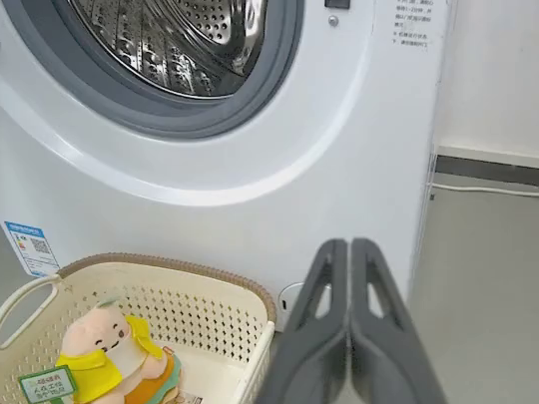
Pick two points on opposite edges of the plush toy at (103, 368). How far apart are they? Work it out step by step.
Actual span: about 14.0 cm
Edge pixels: (59, 358), (177, 387)
Apparent span = sqrt((177 - 59)^2 + (387 - 358)^2) = 122 px
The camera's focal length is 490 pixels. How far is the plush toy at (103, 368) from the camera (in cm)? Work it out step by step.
Distance = focal length * actual span / apparent span = 490 * 14.0 / 122 = 56.2 cm
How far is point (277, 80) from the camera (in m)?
0.485
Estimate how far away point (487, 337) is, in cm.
73.6
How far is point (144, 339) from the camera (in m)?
0.582
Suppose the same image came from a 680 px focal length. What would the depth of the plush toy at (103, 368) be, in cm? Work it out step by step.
Distance = focal length * actual span / apparent span = 680 * 14.0 / 122 = 78.0 cm
